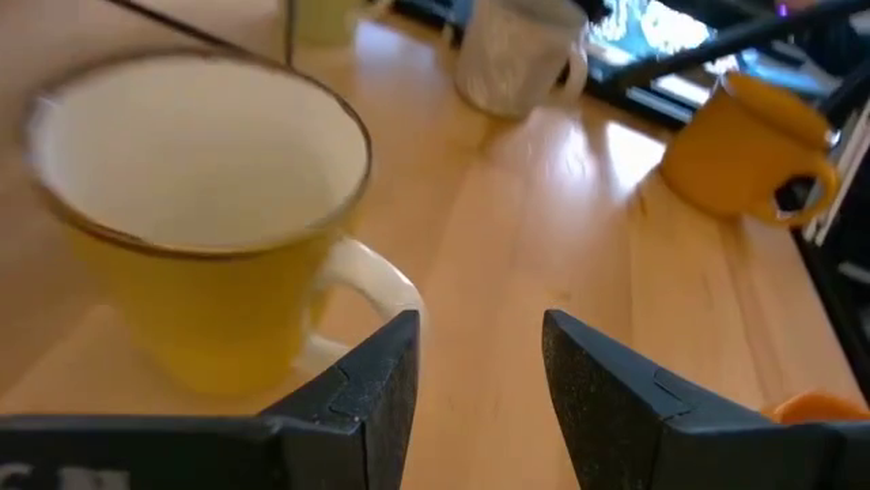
> please estimate depth for the amber-yellow mug located at (x=753, y=142)
(Unit: centimetres) Roughly is fine.
About 37 cm.
> Which way in the onboard image, up or down, gets the tool pointing at the amber-yellow mug located at (x=753, y=142)?
Up.
> side-to-side offset of the amber-yellow mug located at (x=753, y=142) from fingertips
(Unit: centimetres) Roughly is fine.
Right by 25 cm.
